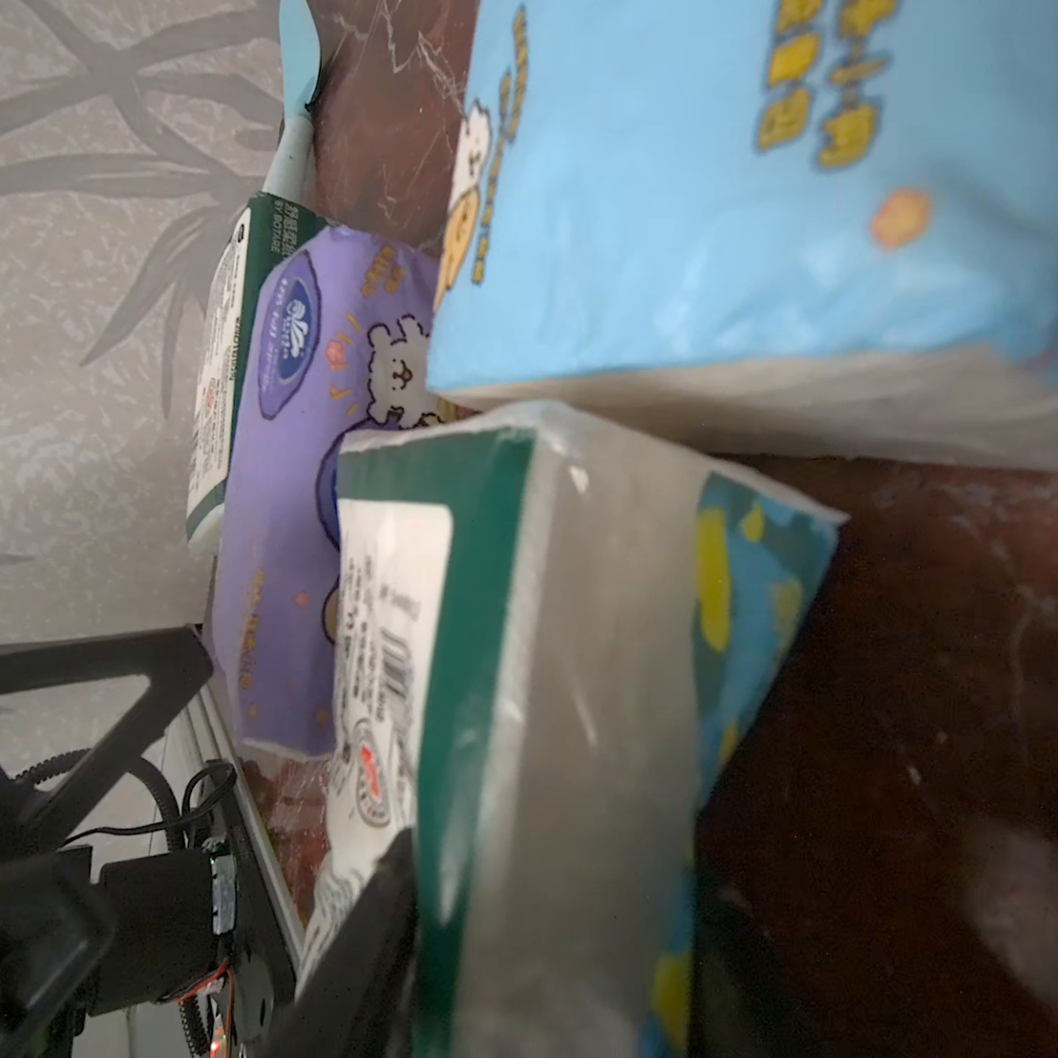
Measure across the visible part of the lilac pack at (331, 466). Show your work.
Physical size ~ 13.1 cm
Edges: (286, 752), (368, 234)
Apparent size = sqrt((368 - 286)**2 + (752 - 234)**2) = 524 px
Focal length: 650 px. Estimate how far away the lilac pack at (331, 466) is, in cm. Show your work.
Depth = focal length * physical size / apparent size = 650 * 13.1 / 524 = 16.2 cm
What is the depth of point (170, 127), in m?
0.554
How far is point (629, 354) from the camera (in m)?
0.072
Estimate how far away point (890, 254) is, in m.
0.050
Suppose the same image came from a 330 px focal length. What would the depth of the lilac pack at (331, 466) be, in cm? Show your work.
Depth = focal length * physical size / apparent size = 330 * 13.1 / 524 = 8.2 cm
